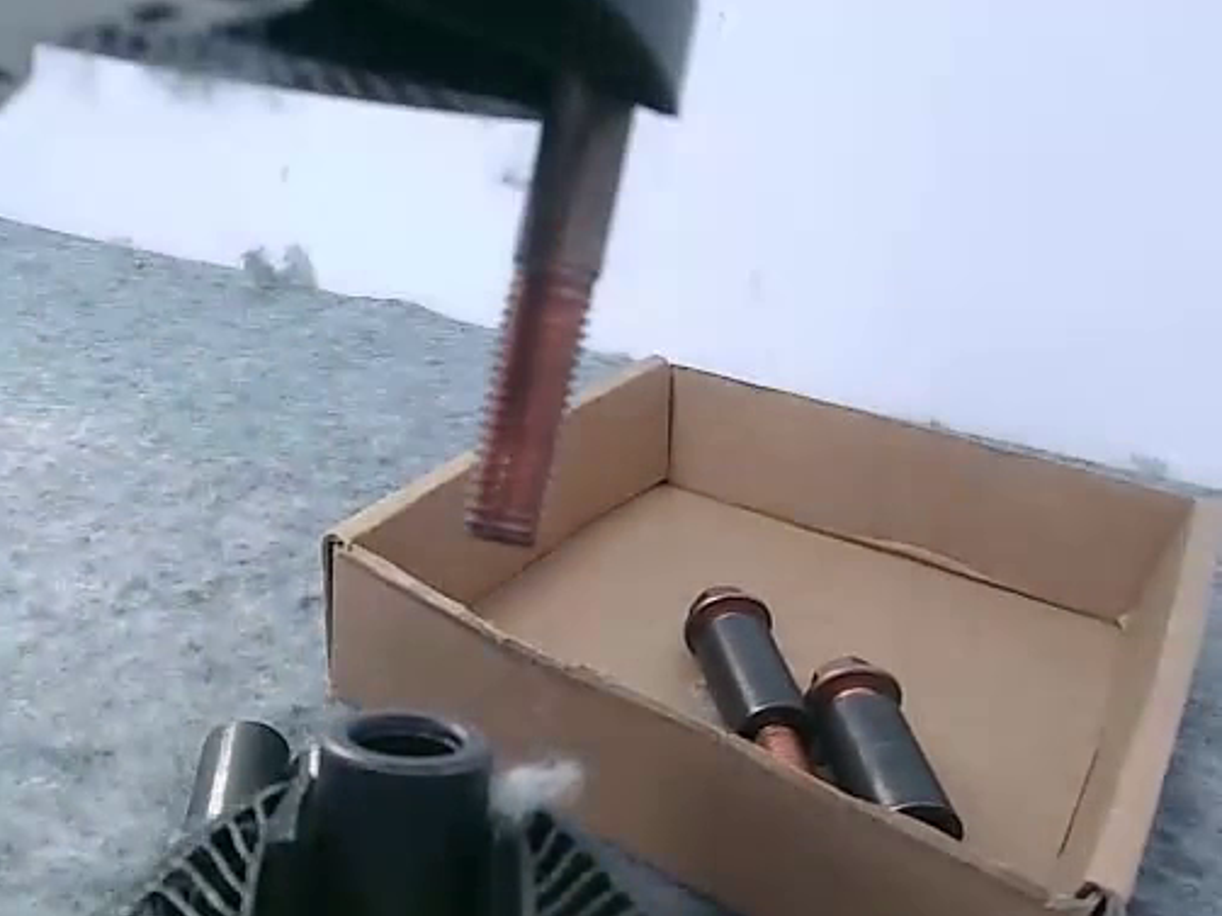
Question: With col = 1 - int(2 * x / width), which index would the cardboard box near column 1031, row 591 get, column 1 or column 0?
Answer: column 0

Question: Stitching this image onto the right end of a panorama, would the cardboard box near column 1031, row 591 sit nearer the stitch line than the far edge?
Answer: no

